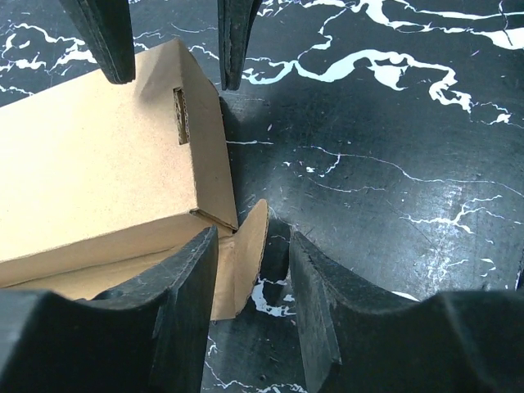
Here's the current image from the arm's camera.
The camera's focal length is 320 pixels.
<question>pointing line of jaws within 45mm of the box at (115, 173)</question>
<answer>No.</answer>
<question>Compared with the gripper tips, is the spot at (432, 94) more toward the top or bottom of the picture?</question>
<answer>Top.</answer>
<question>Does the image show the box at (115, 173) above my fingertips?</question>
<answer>Yes.</answer>
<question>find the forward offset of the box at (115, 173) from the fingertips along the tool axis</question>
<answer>2.1cm.</answer>
